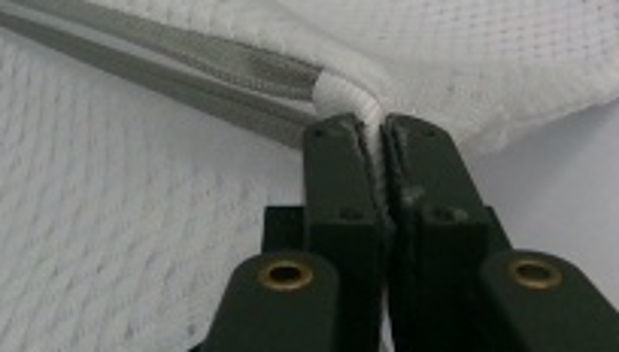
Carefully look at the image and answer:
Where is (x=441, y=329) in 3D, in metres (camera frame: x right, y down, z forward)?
(0.016, 0.019, 0.081)

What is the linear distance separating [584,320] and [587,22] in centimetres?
21.2

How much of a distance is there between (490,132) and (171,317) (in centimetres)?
10.8

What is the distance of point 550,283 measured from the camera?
0.232 ft

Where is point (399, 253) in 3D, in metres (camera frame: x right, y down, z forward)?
(0.012, 0.010, 0.087)

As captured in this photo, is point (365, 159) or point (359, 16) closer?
point (365, 159)

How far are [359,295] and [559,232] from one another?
0.124 meters

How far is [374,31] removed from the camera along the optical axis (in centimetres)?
24.5

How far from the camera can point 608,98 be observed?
0.220m

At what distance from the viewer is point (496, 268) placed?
0.074 metres

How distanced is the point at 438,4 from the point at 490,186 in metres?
0.091

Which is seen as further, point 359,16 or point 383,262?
point 359,16

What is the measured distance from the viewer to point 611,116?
21.5 cm

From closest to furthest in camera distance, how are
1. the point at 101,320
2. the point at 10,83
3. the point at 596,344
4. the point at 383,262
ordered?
the point at 596,344, the point at 383,262, the point at 101,320, the point at 10,83

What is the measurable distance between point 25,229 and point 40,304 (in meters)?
0.026

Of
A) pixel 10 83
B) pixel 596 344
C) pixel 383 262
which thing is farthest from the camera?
pixel 10 83

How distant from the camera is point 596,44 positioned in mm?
239

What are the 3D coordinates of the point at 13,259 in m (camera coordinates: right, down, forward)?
(-0.082, 0.023, 0.186)

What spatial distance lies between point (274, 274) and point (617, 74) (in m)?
0.195

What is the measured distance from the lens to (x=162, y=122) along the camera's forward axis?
0.661ft

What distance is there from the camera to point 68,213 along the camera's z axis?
0.193 metres

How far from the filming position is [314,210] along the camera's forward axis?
83mm
